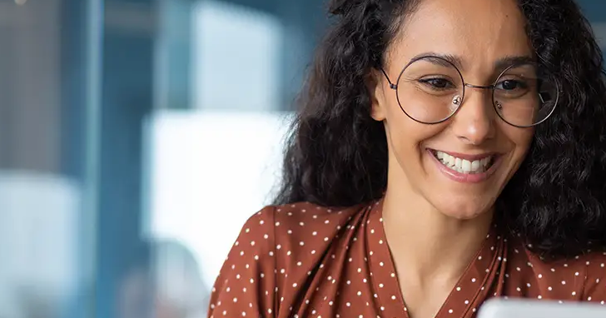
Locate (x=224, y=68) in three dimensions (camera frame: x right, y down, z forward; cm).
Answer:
(-26, -29, 363)

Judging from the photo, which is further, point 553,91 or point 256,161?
point 256,161

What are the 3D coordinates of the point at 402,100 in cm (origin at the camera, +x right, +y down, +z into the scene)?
(14, -8, 156)

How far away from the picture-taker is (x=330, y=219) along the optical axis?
5.66 feet

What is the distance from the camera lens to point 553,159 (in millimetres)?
1675

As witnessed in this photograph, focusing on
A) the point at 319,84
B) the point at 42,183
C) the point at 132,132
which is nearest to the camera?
the point at 319,84

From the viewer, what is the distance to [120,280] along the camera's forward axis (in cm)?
351

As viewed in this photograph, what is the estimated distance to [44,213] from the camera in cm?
520

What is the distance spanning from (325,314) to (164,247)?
197 cm

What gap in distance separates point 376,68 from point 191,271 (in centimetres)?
199

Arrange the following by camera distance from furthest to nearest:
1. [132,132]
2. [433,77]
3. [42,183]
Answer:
[42,183]
[132,132]
[433,77]

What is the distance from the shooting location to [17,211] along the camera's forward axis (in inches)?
205

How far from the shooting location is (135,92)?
140 inches

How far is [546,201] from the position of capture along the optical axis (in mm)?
1674

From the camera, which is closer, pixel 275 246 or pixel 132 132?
pixel 275 246

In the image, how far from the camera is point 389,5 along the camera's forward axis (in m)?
1.64

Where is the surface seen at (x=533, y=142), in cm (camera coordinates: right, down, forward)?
(35, -3, 169)

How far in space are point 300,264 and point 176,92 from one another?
2.04m

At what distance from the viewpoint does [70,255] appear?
5.20 m

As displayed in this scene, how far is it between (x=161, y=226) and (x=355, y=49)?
195 cm

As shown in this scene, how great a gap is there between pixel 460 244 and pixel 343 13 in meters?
0.41

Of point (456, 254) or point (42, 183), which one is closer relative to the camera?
point (456, 254)

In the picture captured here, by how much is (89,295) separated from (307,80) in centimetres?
183
